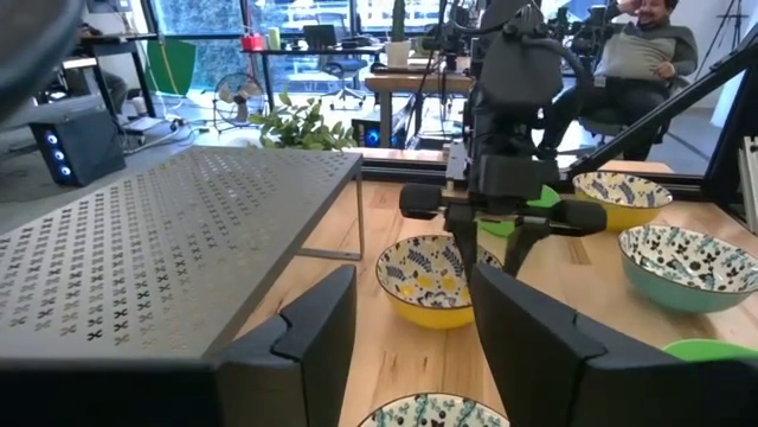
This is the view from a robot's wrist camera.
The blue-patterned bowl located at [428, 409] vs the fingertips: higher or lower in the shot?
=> lower
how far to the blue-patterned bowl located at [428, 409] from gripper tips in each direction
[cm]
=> right: 1.9 centimeters; down: 14.2 centimeters; forward: 8.9 centimeters
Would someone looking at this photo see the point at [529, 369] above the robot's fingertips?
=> no
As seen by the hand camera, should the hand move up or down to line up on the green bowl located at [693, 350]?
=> down
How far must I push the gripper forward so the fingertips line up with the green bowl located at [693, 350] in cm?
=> 14.4 centimeters
